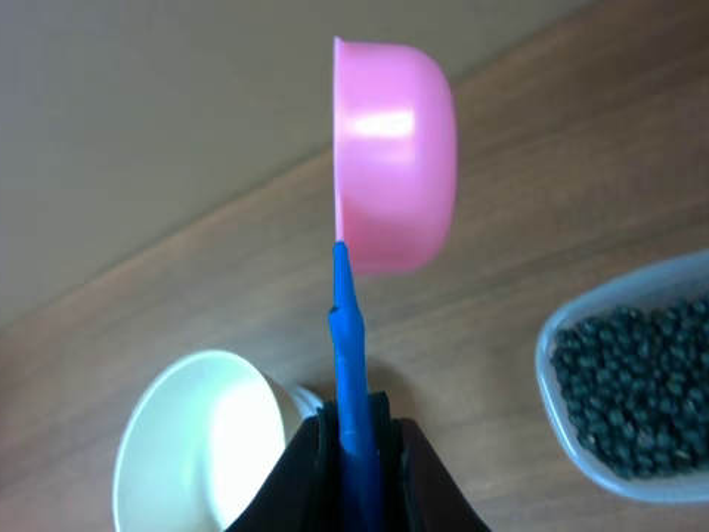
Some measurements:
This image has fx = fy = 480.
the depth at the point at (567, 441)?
10.4 in
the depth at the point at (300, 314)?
19.1 in
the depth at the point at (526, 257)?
15.4 in
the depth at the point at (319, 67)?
18.2 in
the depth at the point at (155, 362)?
22.2 in
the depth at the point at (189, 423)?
16.5 in
